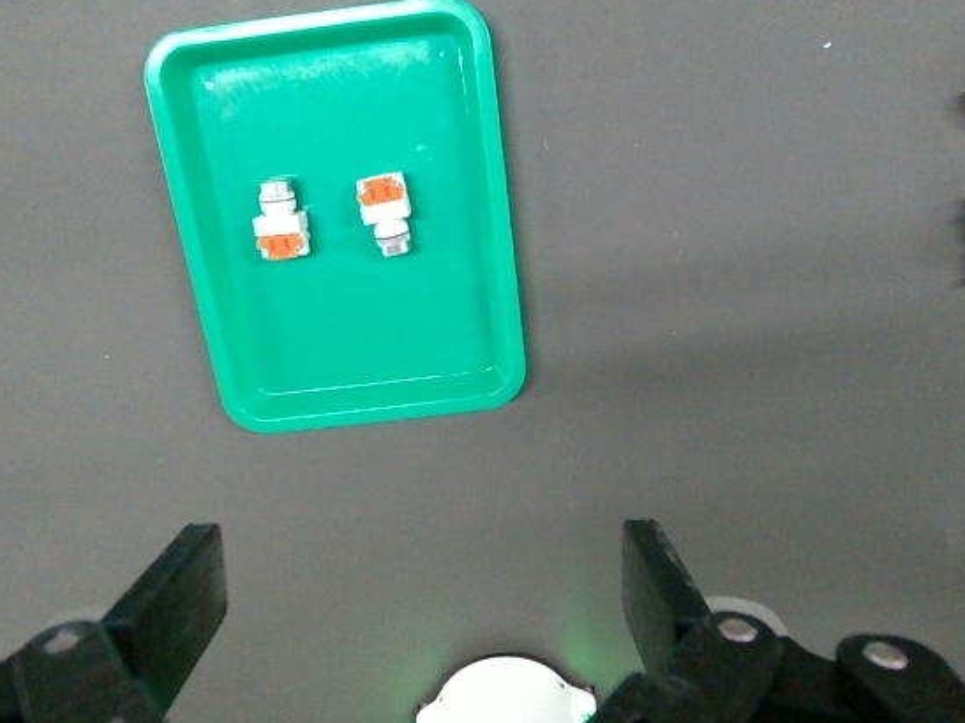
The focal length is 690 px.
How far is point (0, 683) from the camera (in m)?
0.102
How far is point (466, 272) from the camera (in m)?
0.583
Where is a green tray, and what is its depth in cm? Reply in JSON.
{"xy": [344, 335], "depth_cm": 60.0}
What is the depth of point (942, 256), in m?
0.579
